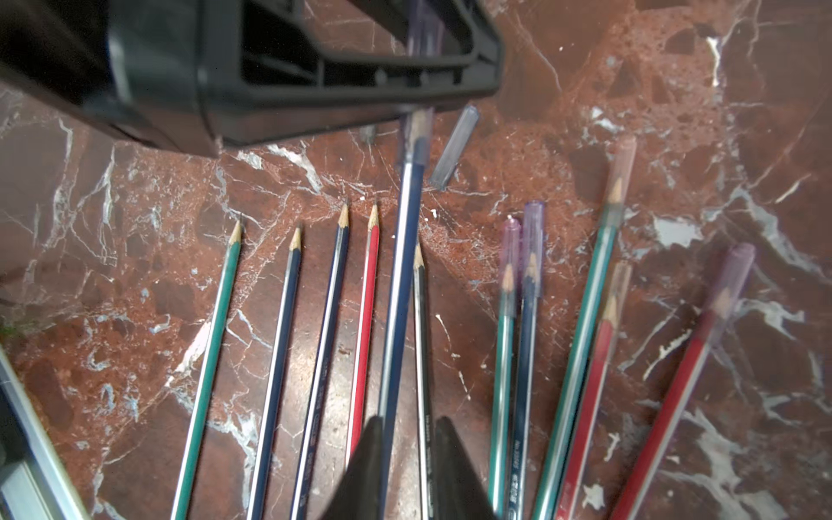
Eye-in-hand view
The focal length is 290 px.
Given the wrist camera frame, should the end effector be moved up or down to point directly at the dark pencil near (339, 255)?
Camera frame says up.

Right or left: which way to slide the gripper toward the dark pencil near (339, 255)?
My answer: left.

Determine if the end effector, advanced 6 inches along its pointing direction, would still be short of the dark pencil near (339, 255).
No

